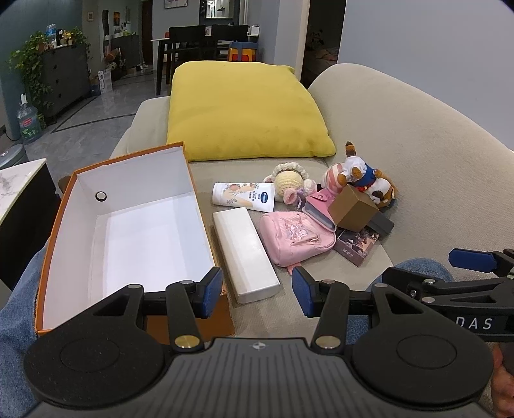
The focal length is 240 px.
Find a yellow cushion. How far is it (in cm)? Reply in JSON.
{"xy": [229, 111], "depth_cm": 54.6}
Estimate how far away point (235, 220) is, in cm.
29.8
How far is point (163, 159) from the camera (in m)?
0.32
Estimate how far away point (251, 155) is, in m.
0.57
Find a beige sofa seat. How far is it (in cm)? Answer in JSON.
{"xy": [452, 173], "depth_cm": 22.8}
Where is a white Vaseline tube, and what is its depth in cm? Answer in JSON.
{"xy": [257, 196], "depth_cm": 34.4}
